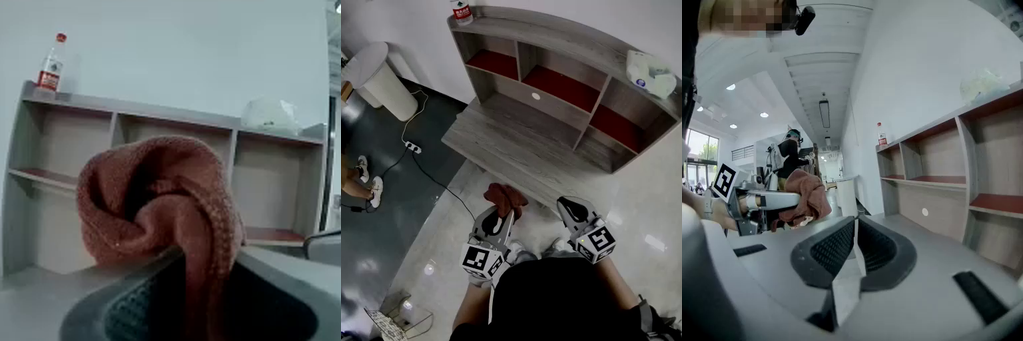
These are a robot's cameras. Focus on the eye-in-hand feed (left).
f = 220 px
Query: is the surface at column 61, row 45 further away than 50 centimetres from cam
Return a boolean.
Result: true
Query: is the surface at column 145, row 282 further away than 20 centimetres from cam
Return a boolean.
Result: false
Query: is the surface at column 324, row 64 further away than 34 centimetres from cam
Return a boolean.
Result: true
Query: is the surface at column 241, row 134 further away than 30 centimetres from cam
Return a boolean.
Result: true
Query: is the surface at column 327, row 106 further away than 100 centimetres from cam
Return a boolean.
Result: false
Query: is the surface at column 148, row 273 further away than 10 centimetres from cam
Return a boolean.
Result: false
